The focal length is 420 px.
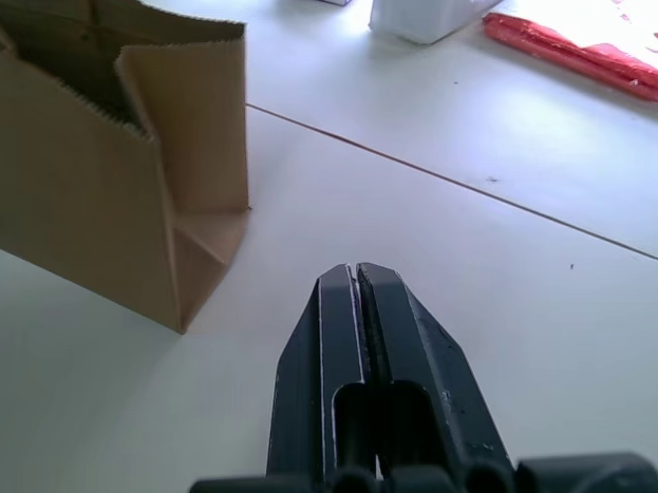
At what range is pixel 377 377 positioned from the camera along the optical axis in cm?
6.4

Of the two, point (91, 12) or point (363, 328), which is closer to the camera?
point (363, 328)

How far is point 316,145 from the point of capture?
11.34 inches

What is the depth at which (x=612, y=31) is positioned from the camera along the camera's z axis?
15.06 inches

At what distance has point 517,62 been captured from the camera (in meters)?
0.385

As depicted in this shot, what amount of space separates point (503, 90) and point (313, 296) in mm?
348

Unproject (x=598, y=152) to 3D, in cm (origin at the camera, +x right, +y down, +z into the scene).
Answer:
(19.8, -6.9, 30.7)

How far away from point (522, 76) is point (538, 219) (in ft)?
0.610

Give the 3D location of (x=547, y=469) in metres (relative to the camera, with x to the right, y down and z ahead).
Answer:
(0.028, 0.028, 0.053)

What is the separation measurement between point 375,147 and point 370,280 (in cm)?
22.5

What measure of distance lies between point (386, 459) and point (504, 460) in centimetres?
1.7

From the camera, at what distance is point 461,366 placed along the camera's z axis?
0.065 m

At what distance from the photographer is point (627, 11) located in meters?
0.404

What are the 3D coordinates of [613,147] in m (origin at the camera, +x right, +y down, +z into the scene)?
(0.214, -0.075, 0.314)

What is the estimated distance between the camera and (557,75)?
1.234 feet

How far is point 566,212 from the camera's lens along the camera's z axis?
0.258m

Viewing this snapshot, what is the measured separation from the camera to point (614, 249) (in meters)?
0.242

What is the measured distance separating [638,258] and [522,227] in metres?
0.065
